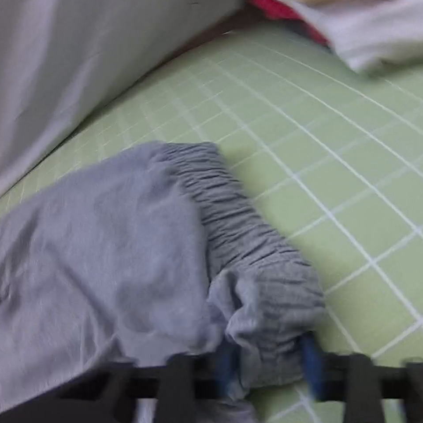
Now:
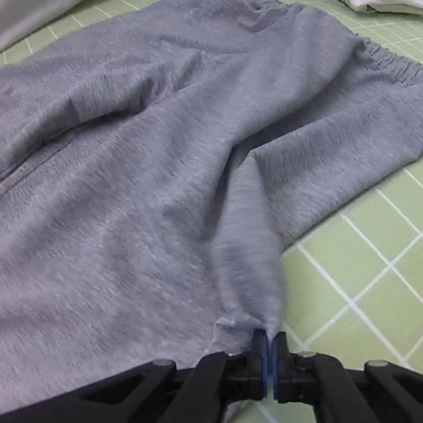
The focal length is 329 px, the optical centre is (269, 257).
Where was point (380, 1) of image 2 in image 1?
[387, 52]
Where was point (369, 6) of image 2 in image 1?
[380, 60]
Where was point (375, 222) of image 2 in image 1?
out of view
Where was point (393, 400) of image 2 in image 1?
on the gripper
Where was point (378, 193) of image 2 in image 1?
out of view
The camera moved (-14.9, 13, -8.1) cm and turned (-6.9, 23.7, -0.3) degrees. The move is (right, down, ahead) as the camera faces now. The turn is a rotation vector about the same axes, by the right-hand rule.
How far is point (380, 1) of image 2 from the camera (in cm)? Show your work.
In image 1: (387, 52)
Lens distortion: too large to triangulate
Depth ≈ 33.9 cm
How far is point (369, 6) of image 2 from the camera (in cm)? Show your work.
In image 1: (380, 60)
Lens distortion: too large to triangulate
Depth ≈ 35.7 cm
